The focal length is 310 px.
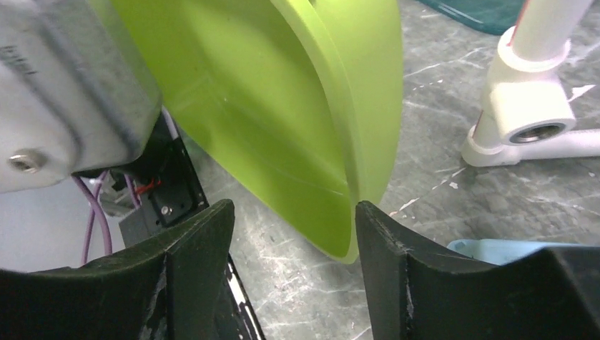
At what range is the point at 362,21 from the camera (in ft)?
0.42

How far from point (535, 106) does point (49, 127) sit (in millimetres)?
214

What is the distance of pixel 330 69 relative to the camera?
0.369 feet

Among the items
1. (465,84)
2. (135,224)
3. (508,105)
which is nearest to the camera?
(508,105)

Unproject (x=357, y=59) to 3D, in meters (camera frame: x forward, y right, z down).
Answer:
(0.127, 0.024, -0.046)

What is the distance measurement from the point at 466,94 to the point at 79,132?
376mm

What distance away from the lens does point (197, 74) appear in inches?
15.47

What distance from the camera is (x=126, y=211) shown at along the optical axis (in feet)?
1.42

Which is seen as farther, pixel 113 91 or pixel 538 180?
pixel 538 180

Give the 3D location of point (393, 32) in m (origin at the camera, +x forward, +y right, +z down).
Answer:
(0.146, 0.045, -0.065)

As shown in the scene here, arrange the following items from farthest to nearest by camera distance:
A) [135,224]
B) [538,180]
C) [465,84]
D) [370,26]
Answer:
[135,224] > [465,84] > [538,180] > [370,26]

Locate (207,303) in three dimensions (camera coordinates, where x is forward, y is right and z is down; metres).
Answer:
(0.112, -0.033, 0.048)

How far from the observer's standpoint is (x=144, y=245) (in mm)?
92

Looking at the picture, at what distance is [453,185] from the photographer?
321 mm

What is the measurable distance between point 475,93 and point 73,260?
0.56 metres

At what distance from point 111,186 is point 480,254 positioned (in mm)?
465

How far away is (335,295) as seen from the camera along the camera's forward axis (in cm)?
32.1

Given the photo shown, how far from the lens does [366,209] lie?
0.13 metres

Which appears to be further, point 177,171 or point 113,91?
point 177,171

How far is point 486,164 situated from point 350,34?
243 mm

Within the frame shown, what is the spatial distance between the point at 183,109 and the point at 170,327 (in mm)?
357

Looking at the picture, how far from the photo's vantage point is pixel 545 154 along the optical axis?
0.29m
